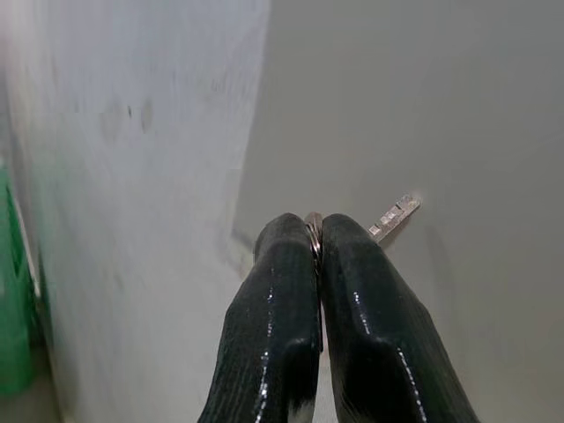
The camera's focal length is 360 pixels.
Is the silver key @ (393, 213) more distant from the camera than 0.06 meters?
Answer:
Yes.
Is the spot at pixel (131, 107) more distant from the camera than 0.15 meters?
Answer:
Yes.
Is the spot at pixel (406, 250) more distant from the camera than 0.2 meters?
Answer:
No.
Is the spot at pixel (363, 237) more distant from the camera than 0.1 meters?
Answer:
No.
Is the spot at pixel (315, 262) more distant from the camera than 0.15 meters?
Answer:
No.
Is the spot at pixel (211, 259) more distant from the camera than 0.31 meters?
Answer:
No.
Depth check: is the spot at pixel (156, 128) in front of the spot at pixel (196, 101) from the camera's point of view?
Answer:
No.
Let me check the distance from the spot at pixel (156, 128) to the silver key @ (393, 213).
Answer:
~0.217 meters.
